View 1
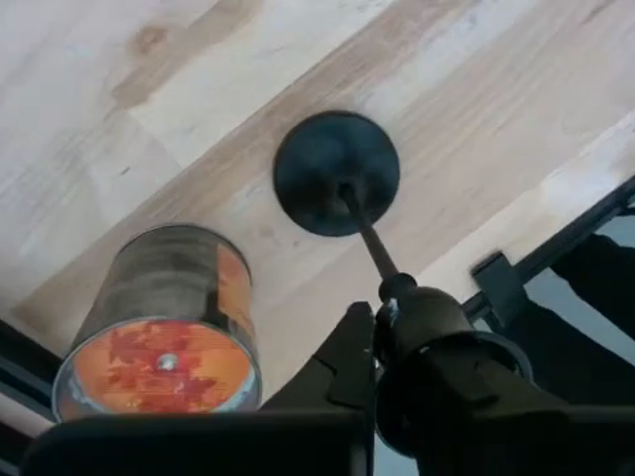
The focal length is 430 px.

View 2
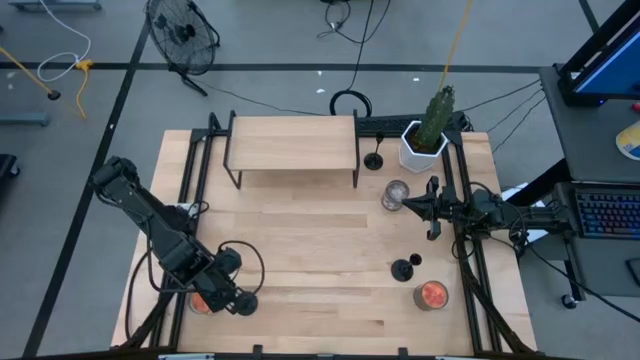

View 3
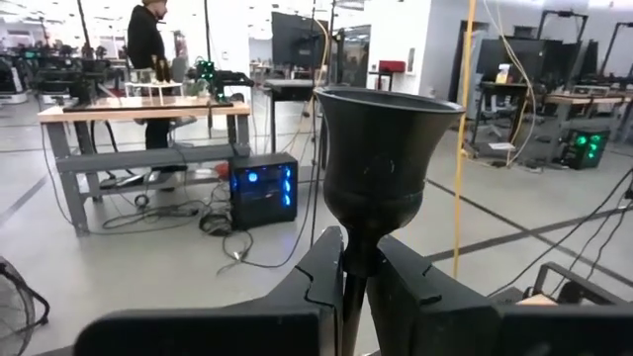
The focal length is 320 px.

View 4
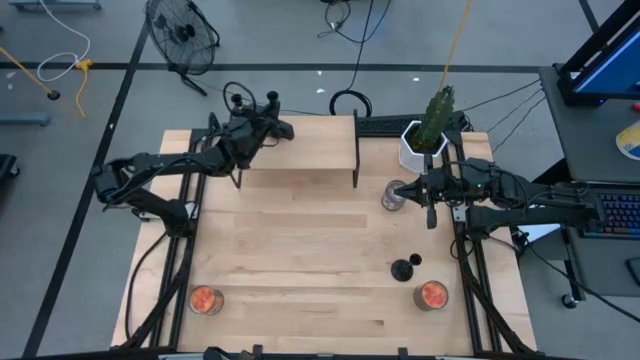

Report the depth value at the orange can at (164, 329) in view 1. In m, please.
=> Maybe 0.180 m.
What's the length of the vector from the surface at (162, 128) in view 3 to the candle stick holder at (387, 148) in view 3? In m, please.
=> About 2.909 m apart.
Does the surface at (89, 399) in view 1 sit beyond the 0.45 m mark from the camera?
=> No
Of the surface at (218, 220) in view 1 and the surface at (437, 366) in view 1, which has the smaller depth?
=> The surface at (437, 366) in view 1 is closer to the camera.
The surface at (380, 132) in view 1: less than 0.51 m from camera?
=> Yes
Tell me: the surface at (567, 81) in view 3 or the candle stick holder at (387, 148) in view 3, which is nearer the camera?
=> The candle stick holder at (387, 148) in view 3 is closer.
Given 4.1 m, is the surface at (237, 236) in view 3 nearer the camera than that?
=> Yes
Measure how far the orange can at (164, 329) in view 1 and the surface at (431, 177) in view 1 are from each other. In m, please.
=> Approximately 0.167 m.
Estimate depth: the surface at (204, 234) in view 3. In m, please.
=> About 2.238 m.
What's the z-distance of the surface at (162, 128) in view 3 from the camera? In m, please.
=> Maybe 2.638 m.
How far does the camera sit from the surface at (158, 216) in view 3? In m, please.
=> It's 2.465 m away.
